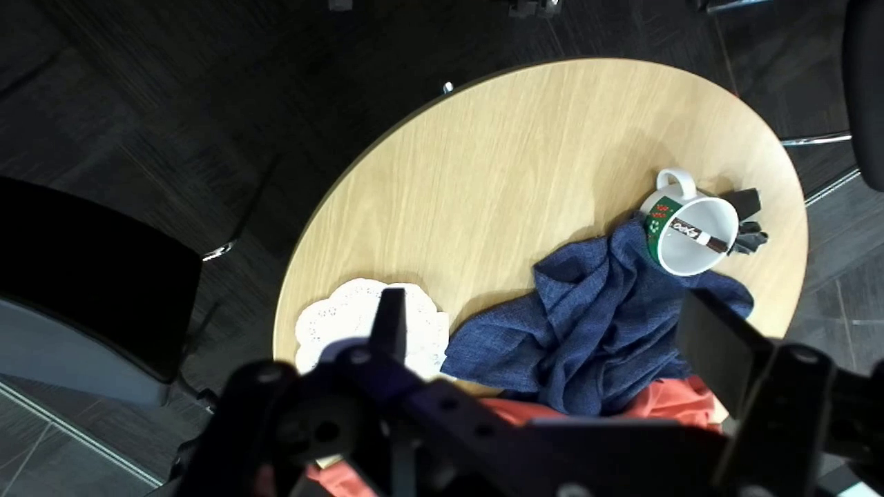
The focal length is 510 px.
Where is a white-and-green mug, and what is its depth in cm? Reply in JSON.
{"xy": [679, 246], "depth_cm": 74.3}
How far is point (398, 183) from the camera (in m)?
0.669
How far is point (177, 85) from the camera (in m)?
1.226
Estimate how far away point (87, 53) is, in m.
1.163
